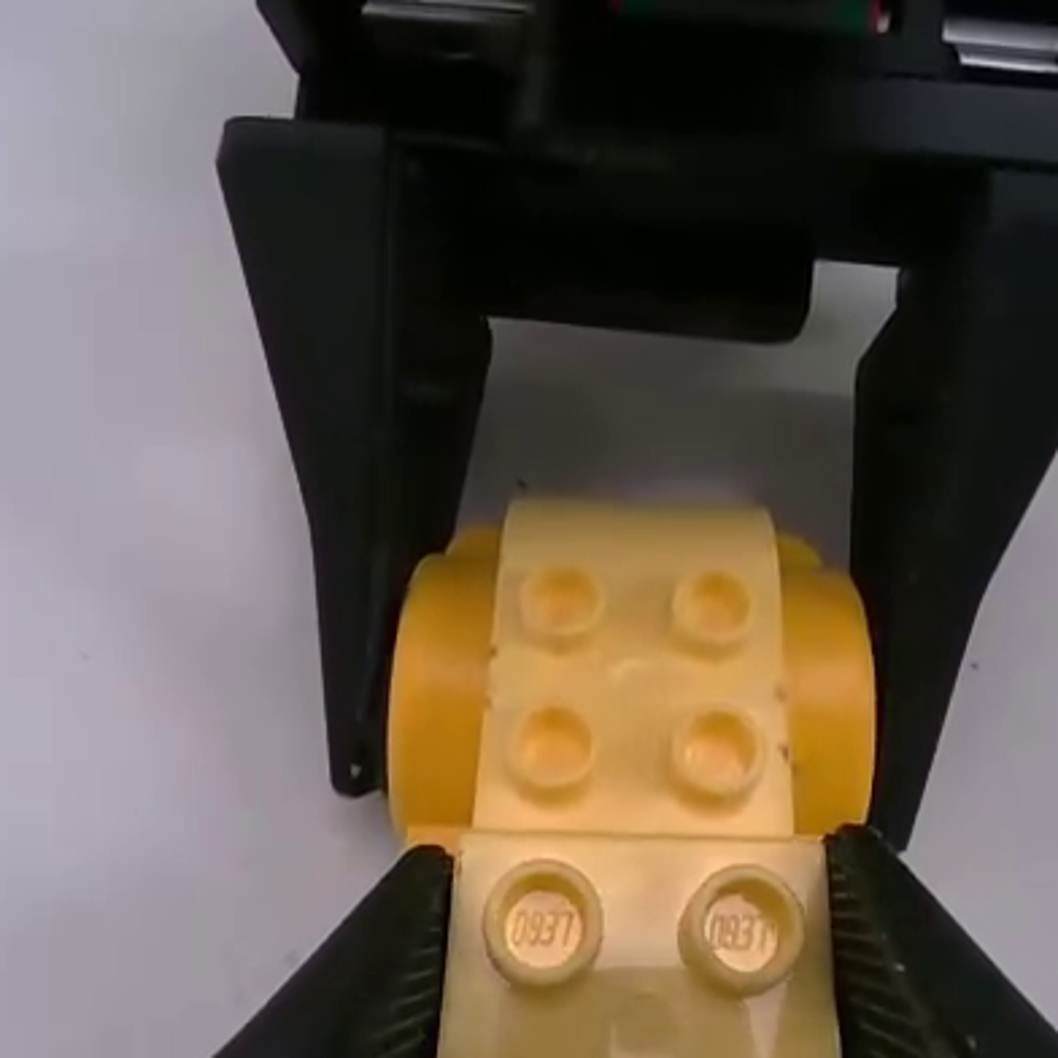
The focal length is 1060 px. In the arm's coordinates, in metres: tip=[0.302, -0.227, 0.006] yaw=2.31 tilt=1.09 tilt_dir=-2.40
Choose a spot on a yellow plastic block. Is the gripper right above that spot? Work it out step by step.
Yellow plastic block: at (641, 983)
Where the gripper would land: (641, 897)
Error right in the image ≈ 0.000 m
Error up in the image ≈ -0.008 m
Image right, in the arm's axes = (cos(yaw), sin(yaw)) = (cos(2.31), sin(2.31)) = (-0.674, 0.739)
Image up, in the arm's axes = (-sin(yaw), cos(yaw)) = (-0.739, -0.674)
Move = error right × image right + error up × image up = 0.000 × (-0.674, 0.739) + (-0.008) × (-0.739, -0.674) = (0.006, 0.005) m
New position = tip + move = (0.302, -0.227) + (0.006, 0.005) = (0.308, -0.222) m
Length of the move = √(0.006² + 0.005²) = 0.008 m
Lined up (within 0.02 m)? 0.008 < 0.02, so yes
